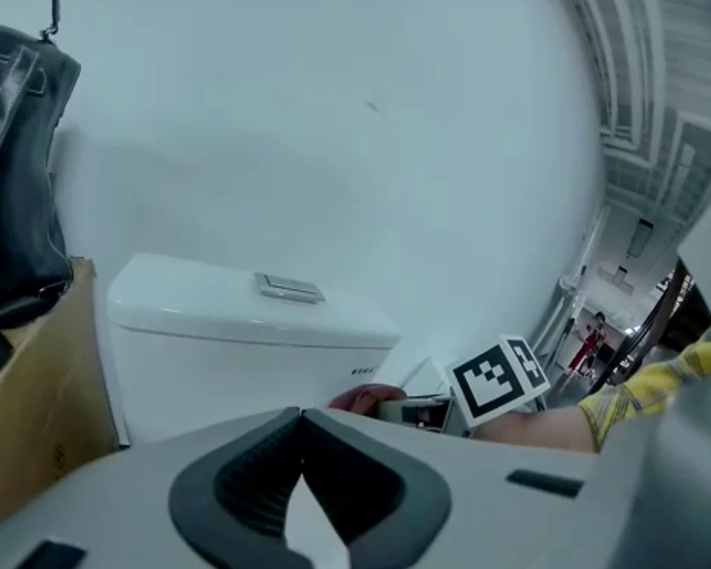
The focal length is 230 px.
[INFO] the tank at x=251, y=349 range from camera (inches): 7.9
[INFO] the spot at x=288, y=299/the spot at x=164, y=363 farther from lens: spot at x=288, y=299
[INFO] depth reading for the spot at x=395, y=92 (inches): 15.2
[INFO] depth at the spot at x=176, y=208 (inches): 10.7
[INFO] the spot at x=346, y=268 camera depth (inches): 19.2
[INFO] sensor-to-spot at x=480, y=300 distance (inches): 35.5
